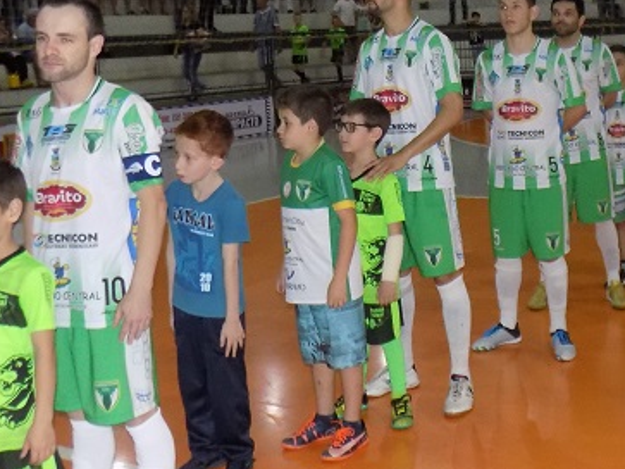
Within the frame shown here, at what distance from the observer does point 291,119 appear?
12.9 ft

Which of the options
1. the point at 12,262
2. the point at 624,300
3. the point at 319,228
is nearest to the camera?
the point at 12,262

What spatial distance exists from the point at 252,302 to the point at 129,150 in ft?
12.7

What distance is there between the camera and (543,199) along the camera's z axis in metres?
5.00

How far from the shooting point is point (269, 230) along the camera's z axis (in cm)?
947

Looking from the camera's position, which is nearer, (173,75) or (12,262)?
(12,262)

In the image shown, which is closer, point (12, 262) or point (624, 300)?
point (12, 262)

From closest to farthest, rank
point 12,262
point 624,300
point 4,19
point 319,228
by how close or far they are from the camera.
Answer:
point 12,262 < point 319,228 < point 624,300 < point 4,19

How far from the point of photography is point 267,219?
9973mm

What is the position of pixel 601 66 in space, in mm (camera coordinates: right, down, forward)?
(1737, -1009, 5684)

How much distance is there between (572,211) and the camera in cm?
815

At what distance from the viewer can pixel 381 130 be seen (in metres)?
4.22

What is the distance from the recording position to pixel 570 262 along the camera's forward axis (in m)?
7.37

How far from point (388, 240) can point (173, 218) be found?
2.92ft

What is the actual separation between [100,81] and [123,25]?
50.3ft

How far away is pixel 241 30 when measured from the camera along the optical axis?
66.0ft

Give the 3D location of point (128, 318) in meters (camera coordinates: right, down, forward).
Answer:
(-0.56, 0.25, 3.29)

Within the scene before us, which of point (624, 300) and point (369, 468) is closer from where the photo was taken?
point (369, 468)

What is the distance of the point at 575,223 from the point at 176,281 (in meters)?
5.38

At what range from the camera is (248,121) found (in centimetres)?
1746

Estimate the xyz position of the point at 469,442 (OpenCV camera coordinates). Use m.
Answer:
(0.69, 0.90, 4.32)

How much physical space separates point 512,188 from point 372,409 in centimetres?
132

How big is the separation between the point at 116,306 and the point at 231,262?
665 millimetres
